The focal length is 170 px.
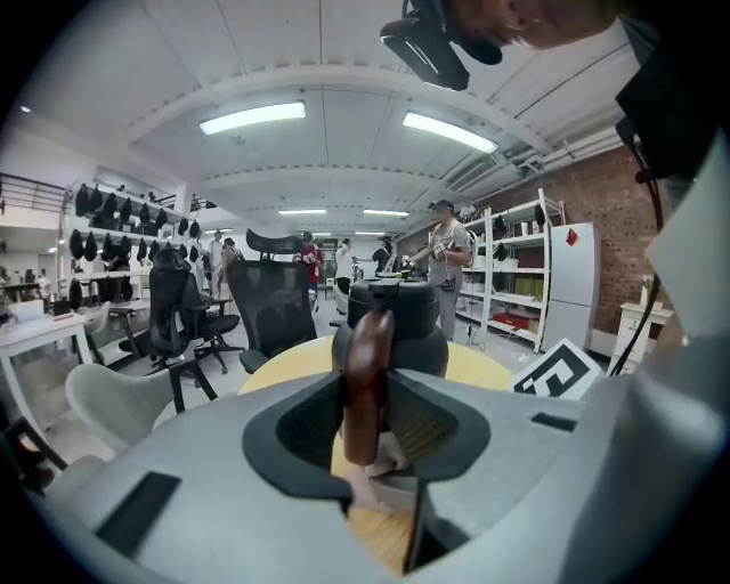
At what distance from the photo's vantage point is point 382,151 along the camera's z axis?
92.45 inches

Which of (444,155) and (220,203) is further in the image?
(220,203)

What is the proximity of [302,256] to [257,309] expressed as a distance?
209.7 centimetres

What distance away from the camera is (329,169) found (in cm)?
281.2

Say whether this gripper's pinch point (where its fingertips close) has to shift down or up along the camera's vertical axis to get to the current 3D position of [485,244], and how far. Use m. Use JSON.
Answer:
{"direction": "up", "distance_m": 0.734}

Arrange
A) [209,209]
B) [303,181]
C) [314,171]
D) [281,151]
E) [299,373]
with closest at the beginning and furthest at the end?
1. [299,373]
2. [281,151]
3. [314,171]
4. [303,181]
5. [209,209]

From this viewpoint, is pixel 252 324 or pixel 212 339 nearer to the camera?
pixel 252 324

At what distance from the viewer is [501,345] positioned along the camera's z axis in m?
1.894

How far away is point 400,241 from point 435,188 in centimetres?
234.2

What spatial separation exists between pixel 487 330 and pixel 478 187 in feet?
8.752

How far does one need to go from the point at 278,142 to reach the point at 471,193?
12.062 ft

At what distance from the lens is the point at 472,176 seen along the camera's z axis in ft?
7.874

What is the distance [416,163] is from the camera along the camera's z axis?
263.3 cm

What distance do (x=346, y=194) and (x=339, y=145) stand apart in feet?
5.765

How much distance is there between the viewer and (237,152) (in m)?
1.951

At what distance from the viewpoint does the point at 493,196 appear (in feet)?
8.937

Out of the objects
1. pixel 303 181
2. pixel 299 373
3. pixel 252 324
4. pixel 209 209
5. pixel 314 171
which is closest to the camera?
pixel 299 373

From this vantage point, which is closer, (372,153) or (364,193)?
(372,153)

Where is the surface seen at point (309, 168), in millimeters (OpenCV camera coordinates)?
(-964, -2184, 2754)

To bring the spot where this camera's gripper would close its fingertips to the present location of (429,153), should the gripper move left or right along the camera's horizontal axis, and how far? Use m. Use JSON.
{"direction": "right", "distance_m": 1.091}

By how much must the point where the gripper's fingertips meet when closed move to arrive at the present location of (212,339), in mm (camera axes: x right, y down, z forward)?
(-1608, 521, 1354)

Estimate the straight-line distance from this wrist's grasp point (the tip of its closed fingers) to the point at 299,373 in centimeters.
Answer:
31.6

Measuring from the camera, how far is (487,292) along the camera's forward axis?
2416mm

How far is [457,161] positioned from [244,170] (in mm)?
3875

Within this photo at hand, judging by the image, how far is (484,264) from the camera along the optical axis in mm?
2510

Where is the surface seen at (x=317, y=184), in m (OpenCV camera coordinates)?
(-0.953, -2.201, 3.344)

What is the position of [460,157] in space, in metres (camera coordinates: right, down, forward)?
(1.661, -2.169, 2.277)
